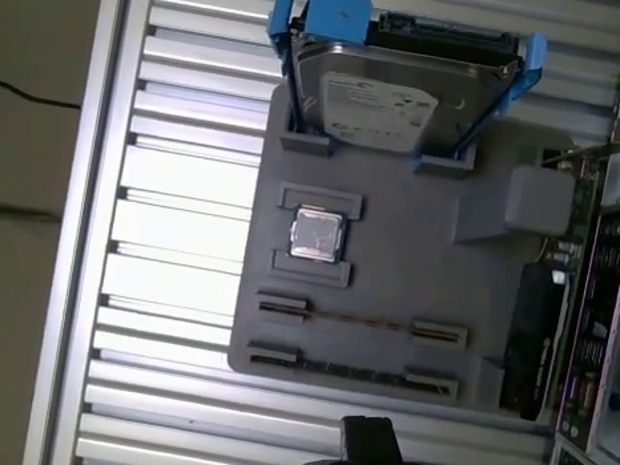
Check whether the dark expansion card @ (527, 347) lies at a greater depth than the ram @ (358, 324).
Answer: no
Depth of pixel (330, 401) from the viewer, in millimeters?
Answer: around 371 millimeters
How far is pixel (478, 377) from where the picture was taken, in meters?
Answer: around 0.360 meters
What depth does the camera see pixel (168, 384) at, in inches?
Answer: around 14.8 inches
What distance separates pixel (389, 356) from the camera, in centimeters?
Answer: around 36.3 centimeters
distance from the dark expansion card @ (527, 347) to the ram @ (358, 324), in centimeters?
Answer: around 11.3 centimeters
